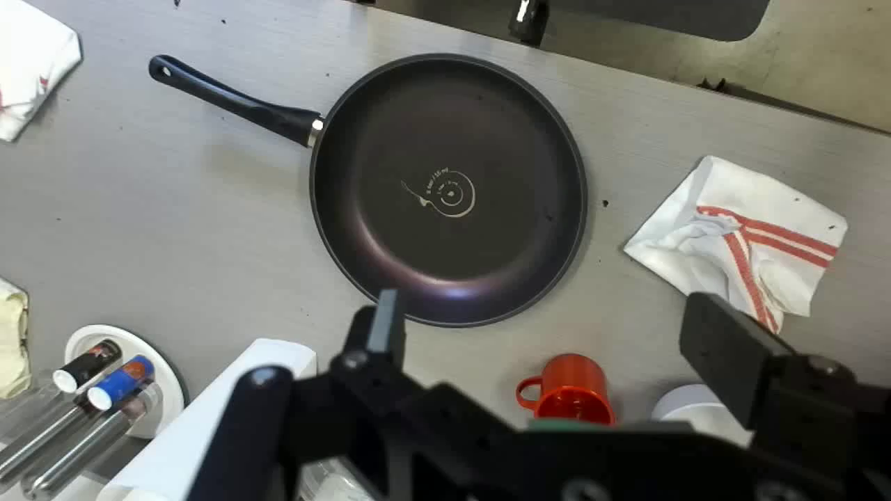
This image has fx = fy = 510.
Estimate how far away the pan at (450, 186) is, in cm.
59.5
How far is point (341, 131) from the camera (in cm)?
58.7
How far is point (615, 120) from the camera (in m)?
0.544
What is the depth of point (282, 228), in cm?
69.9
